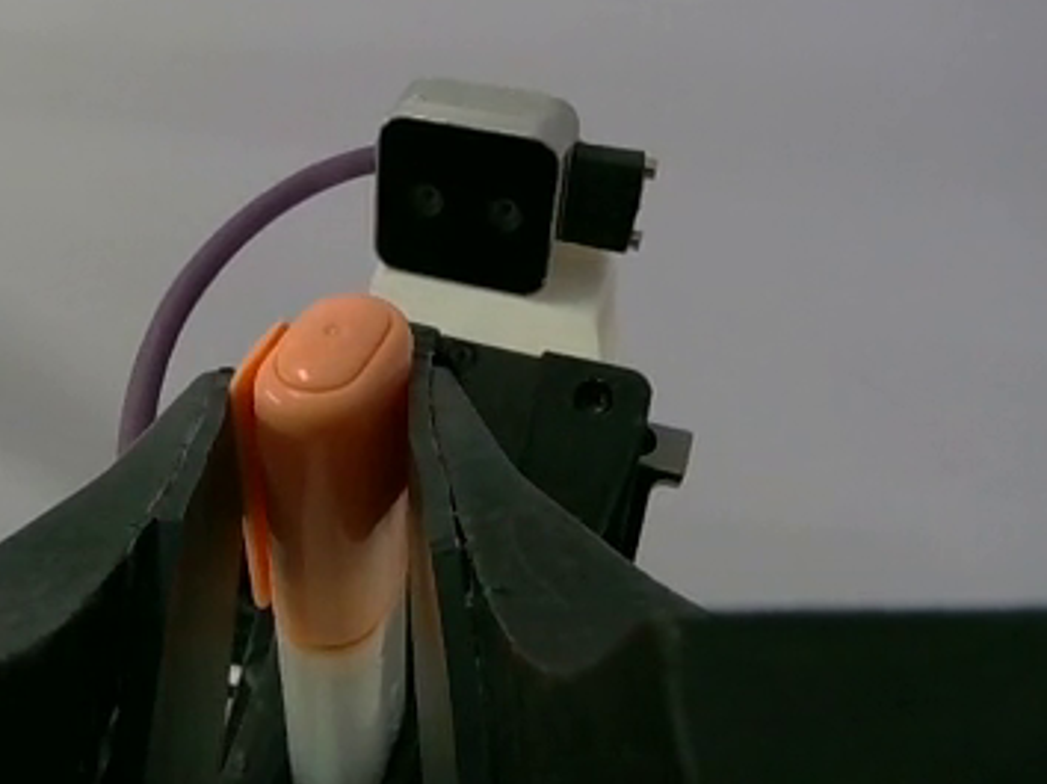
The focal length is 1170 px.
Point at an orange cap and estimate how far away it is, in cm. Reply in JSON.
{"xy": [317, 394], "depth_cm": 12.5}
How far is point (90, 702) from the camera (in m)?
0.069
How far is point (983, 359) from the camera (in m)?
0.596
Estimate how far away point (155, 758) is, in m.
0.087
